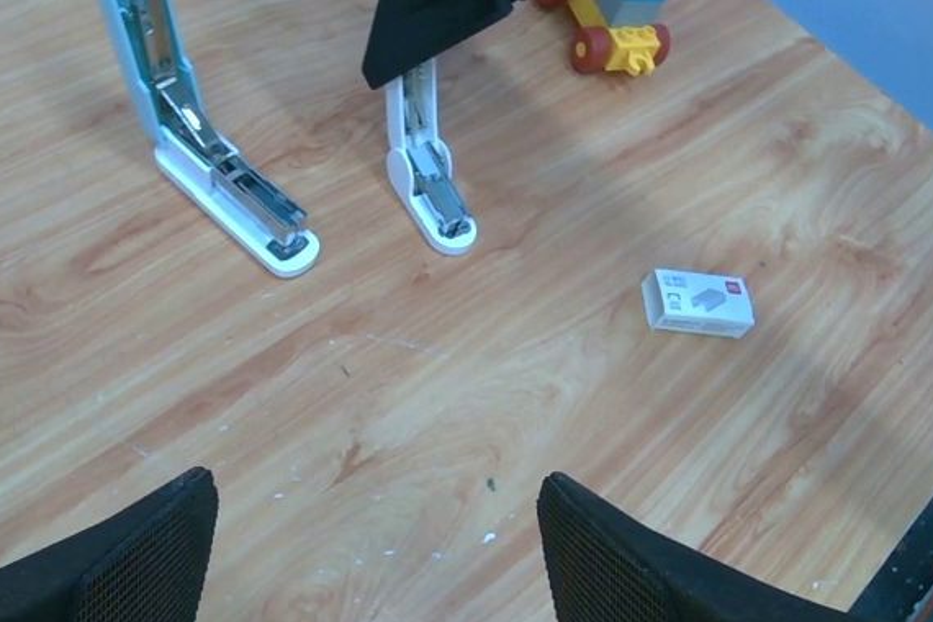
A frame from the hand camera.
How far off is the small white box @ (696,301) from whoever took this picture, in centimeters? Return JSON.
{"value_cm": 37.9}
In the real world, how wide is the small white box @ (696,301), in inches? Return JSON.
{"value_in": 1.4}
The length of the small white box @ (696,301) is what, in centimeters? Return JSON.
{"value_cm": 5.8}
